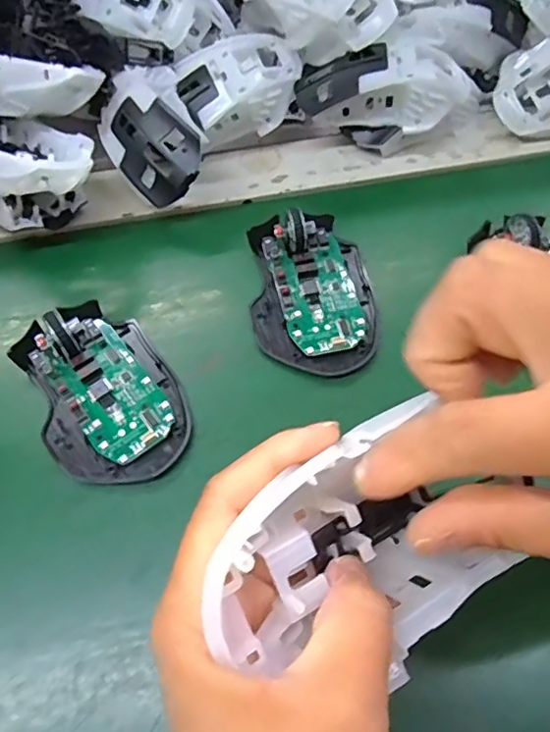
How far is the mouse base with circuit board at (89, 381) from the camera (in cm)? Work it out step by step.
Opposite edges: (68, 306), (140, 483)
Actual size: about 10.1 cm
Apparent size = sqrt((140 - 68)^2 + (483 - 306)^2) = 191 px
Focal length: about 560 px
Depth = focal length * actual size / apparent size = 560 * 10.1 / 191 = 29.6 cm
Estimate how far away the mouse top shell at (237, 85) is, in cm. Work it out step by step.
Opposite edges: (189, 115), (301, 62)
Actual size: about 8.4 cm
Apparent size = sqrt((301 - 189)^2 + (115 - 62)^2) = 124 px
Depth = focal length * actual size / apparent size = 560 * 8.4 / 124 = 37.9 cm
